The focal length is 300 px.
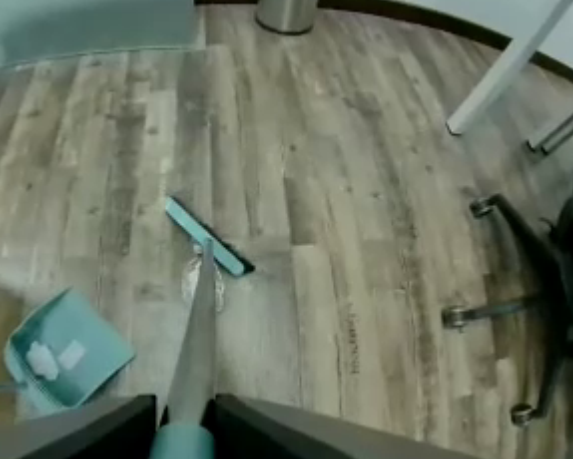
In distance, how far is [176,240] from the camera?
0.71m

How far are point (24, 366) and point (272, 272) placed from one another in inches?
24.51

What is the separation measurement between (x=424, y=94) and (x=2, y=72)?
5.593 ft

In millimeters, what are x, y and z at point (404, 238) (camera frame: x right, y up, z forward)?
(332, -23, 875)

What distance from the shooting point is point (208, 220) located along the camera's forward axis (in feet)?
2.48

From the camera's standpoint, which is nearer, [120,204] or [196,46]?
[120,204]

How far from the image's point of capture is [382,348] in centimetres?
73.8

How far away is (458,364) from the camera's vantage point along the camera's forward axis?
77.4 centimetres

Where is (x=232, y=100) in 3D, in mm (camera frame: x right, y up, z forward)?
(-157, 418, 936)

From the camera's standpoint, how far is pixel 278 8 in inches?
42.04

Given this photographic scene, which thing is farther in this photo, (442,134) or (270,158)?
(442,134)

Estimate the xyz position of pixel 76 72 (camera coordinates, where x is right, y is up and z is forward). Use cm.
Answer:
(-72.7, 61.0, 86.8)

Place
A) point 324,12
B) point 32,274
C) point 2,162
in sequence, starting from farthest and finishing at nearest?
point 324,12 > point 2,162 > point 32,274

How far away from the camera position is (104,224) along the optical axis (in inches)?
26.78

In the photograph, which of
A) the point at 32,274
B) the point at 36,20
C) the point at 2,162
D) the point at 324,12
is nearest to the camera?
the point at 32,274

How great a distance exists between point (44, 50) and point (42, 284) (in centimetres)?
96.2

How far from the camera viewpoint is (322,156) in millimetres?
919

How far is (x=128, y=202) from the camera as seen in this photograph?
2.361 feet

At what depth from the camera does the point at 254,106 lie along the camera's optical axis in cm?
94.3

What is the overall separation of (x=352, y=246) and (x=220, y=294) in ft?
1.21

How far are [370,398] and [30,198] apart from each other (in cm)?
105.4

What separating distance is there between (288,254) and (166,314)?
13.14 inches
